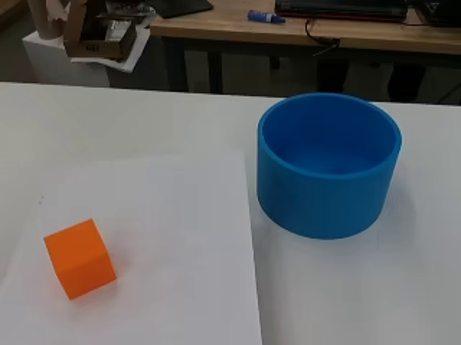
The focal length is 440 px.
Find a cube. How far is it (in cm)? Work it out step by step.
Position in the image: (79, 258)
Endpoints: (66, 227), (93, 289)
Span in pixels = sqrt((93 - 66)**2 + (289 - 227)**2) = 68 px
Actual span ~ 5.6 cm
Distance = focal length * actual span / span in pixels = 440 * 5.6 / 68 = 36.2 cm
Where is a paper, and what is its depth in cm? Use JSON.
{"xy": [180, 237], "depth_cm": 40.5}
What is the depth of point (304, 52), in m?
1.185
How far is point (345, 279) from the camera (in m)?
0.484
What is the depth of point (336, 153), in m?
0.611
